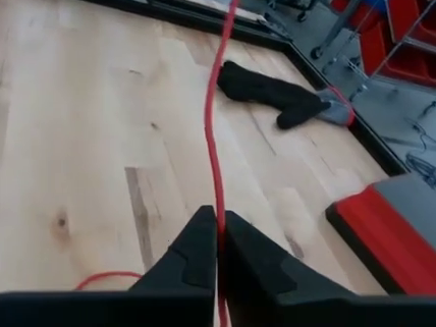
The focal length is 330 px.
the point at (110, 90) z distance from camera: 0.34 m
estimated depth of the point at (311, 215): 0.33 m
depth to the point at (417, 36): 2.67 m
the point at (433, 287) z distance from camera: 0.28 m
